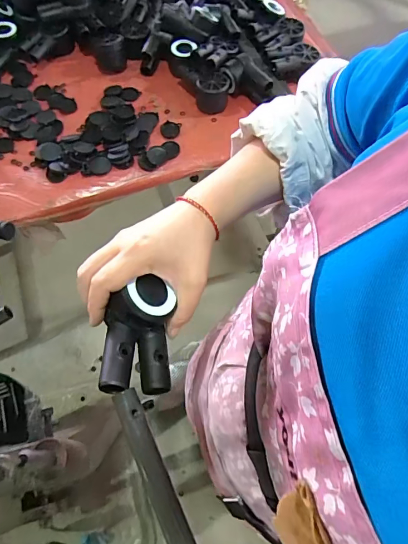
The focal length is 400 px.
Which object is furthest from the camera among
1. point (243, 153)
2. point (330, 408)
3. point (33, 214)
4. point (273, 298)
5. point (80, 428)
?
point (80, 428)

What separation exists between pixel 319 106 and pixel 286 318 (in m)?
0.231

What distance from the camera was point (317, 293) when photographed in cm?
21.4

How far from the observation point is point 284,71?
2.356ft

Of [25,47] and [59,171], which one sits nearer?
[59,171]

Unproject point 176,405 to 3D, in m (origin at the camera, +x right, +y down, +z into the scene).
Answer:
(-0.081, 0.382, 1.159)

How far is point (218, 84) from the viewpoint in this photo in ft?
2.248

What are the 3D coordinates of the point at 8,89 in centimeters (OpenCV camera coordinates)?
(-36.2, -33.7, 70.0)

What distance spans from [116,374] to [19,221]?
0.417 meters

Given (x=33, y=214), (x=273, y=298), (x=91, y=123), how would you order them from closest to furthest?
1. (x=273, y=298)
2. (x=33, y=214)
3. (x=91, y=123)

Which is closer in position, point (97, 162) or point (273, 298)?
point (273, 298)

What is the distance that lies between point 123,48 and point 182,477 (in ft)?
3.769

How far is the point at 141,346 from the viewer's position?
33.4 centimetres

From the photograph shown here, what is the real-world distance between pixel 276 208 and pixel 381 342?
0.248 meters

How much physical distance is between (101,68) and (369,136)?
2.053ft

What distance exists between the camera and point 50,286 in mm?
1369

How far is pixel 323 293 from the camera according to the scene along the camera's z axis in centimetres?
21.1

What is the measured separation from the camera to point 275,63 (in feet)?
2.356

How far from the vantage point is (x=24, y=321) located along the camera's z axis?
136.9 centimetres

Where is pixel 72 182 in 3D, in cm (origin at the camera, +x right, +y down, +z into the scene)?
(-21.6, -14.8, 63.3)

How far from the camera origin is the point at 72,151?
64.0 centimetres

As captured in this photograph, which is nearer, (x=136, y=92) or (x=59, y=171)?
(x=59, y=171)

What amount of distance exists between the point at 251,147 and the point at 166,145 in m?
0.320
